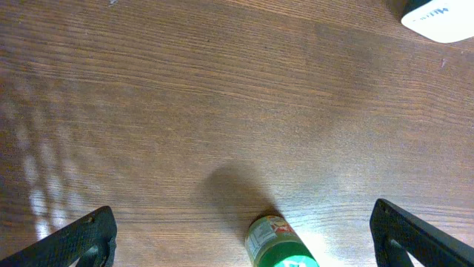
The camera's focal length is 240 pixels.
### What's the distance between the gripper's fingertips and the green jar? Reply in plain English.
That's about 7.5 inches.

